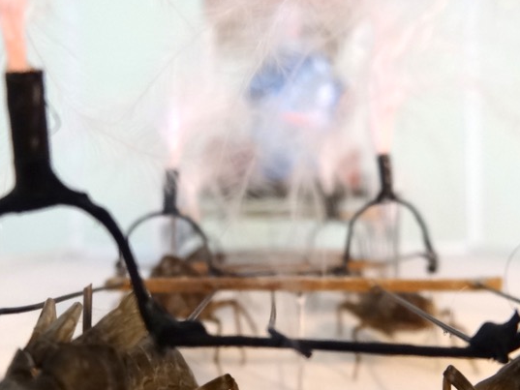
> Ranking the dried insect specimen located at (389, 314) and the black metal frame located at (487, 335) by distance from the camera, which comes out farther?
The dried insect specimen
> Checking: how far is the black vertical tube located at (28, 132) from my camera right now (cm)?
4.8 centimeters
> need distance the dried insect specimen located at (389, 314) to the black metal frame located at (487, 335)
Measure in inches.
2.4 inches
